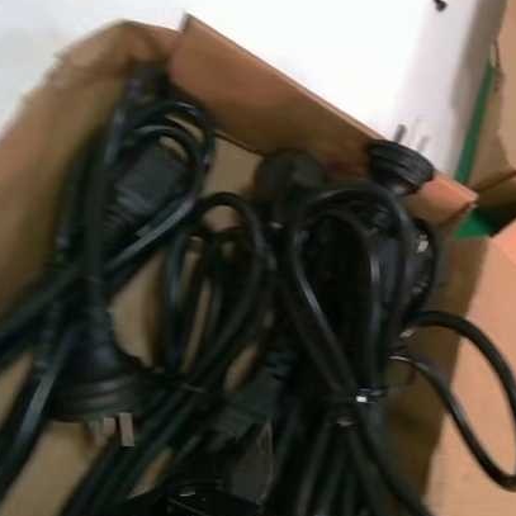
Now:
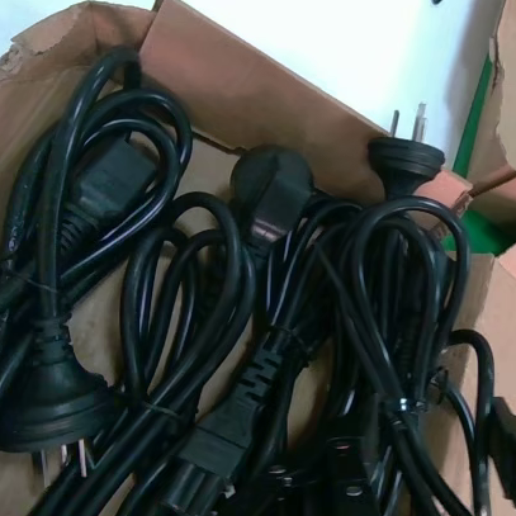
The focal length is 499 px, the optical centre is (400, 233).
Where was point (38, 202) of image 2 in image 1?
[84, 202]
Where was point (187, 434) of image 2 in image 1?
[217, 410]
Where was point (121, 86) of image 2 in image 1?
[151, 96]
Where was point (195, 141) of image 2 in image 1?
[218, 145]
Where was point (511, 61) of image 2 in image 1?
[512, 66]
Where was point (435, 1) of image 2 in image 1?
[439, 8]
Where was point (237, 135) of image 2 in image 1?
[257, 138]
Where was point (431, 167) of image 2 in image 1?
moved
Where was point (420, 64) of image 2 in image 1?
[424, 68]
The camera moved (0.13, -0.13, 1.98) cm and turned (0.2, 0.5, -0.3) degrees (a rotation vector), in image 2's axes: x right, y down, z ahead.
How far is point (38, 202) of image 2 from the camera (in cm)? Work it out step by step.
In image 1: (84, 202)
Lens distortion: too large to triangulate
Depth by eye: about 17.6 cm
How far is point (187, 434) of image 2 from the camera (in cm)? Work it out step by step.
In image 1: (217, 410)
Lens distortion: small
With the camera's turn undone = (217, 410) rotated by (-0.2, -0.5, 0.3) degrees = (211, 412)
Disparity in x = 211 - 187 = 24 px
Pixels from centre = 211 - 400 = -189 px
Depth = (focal length * move right - pixels from centre * move ahead) / disparity = (499 * 0.13 - (-189) * 1.98) / 24 = (64.87 - (-374.22)) / 24 = 439.09 / 24 = 18.3 cm
